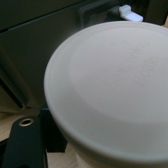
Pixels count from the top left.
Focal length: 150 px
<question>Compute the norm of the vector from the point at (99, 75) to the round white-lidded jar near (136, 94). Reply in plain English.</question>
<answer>That's roughly 2.0 cm.</answer>
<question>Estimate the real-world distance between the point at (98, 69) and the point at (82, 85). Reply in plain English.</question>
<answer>About 1.2 cm.</answer>
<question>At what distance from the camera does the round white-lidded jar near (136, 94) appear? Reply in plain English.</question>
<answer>Its depth is about 6.5 cm.</answer>
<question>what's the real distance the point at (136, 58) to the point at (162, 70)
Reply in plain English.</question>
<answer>Roughly 1.5 cm.</answer>
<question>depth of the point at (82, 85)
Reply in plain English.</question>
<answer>The camera is 7.0 cm from the point at (82, 85).</answer>
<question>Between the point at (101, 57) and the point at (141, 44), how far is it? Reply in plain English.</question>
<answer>~2.6 cm</answer>
